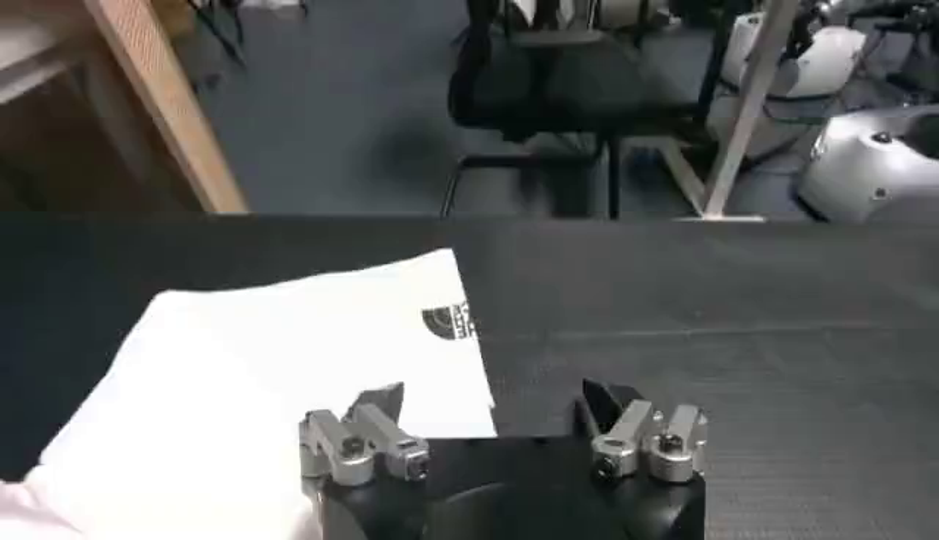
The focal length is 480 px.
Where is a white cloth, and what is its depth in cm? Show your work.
Location: (170, 460)
Opposite edges: (50, 443), (484, 377)
Size in the image = √((484 - 50)² + (443 - 377)²) = 439 px
Real size ≈ 20.6 cm
Distance from the camera = focal length · real size / size in the image = 480 · 20.6 / 439 = 22.5 cm
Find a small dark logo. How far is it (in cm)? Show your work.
Location: (448, 322)
Opposite edges: (427, 327), (469, 319)
Size in the image = √((469 - 427)² + (327 - 319)²) = 43 px
Real size ≈ 2.3 cm
Distance from the camera = focal length · real size / size in the image = 480 · 2.3 / 43 = 25.7 cm
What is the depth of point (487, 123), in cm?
129.7
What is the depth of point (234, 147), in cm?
218.8
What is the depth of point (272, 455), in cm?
21.0
